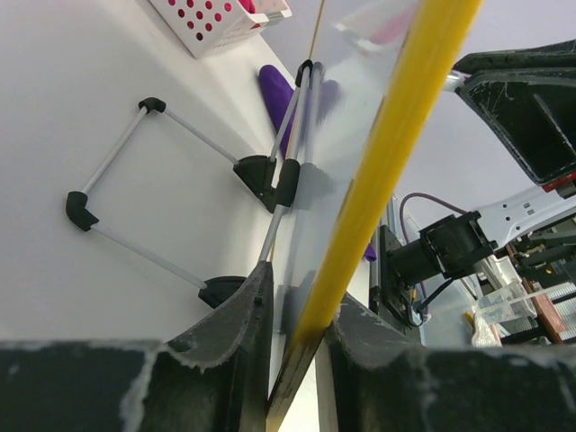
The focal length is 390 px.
| viewer distance to pixel x=151, y=120 (millimetres) | 335 |
| estimated depth of pixel x=221, y=173 (millimetres) | 380 |
| pixel x=55, y=237 z distance from camera (millimetres) | 218 |
